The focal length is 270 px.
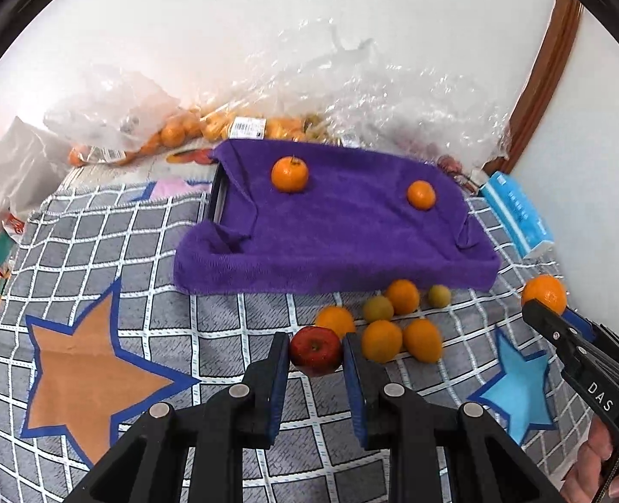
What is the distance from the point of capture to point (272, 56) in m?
0.312

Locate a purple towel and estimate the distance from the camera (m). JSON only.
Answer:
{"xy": [337, 232], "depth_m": 0.283}

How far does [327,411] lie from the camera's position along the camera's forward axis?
0.166 meters

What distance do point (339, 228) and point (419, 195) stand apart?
0.134 metres

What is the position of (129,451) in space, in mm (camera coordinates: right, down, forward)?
(-48, 51, 42)

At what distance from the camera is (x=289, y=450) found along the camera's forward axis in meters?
0.140

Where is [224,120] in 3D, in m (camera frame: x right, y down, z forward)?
(-0.133, -0.208, 0.365)

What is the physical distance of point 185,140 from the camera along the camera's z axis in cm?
37.2

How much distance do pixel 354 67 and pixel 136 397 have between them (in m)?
0.500

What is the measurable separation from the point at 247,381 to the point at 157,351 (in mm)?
133

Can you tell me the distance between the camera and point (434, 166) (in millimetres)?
381

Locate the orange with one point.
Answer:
(544, 293)

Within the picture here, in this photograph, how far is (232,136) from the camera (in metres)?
0.366

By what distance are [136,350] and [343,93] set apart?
0.427m

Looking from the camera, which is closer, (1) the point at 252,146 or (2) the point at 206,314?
(2) the point at 206,314

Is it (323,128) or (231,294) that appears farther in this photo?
(323,128)

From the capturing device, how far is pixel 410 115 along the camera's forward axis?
344mm

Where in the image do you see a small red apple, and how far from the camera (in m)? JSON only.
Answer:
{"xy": [316, 349], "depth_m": 0.104}

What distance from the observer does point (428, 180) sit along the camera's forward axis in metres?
0.375

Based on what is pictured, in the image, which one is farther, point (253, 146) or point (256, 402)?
point (253, 146)
